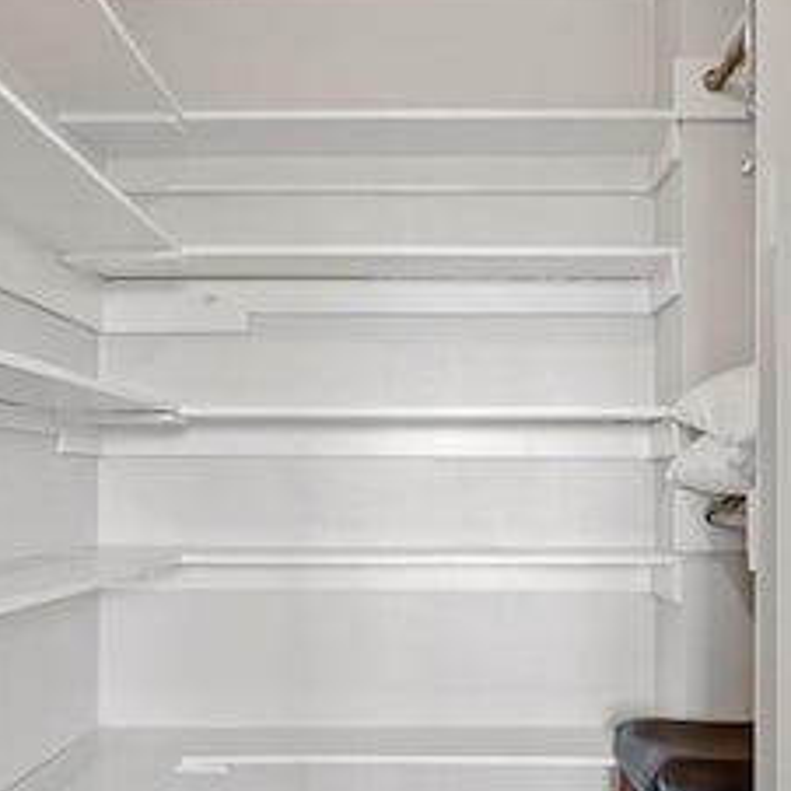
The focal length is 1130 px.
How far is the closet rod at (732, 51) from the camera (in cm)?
234.6
